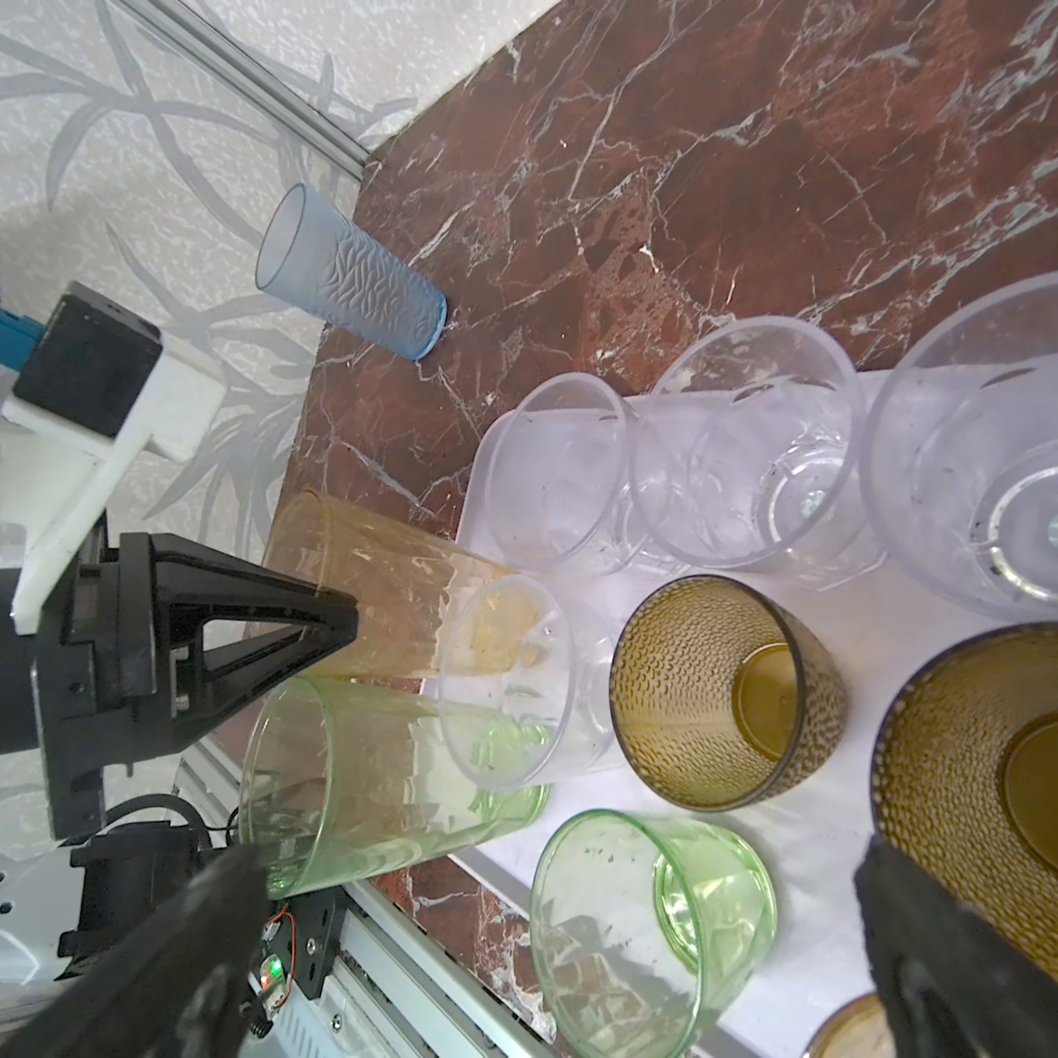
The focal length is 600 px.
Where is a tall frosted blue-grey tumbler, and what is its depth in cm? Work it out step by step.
Position in the image: (322, 266)
Edge pixels: (332, 322), (374, 239)
Span in pixels = sqrt((374 - 332)^2 + (322 - 239)^2) = 93 px
Real span: about 7.2 cm
Distance = focal length * real span / span in pixels = 600 * 7.2 / 93 = 46.5 cm
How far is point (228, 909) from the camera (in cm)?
8.4
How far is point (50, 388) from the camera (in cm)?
16.2
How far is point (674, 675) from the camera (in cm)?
24.9
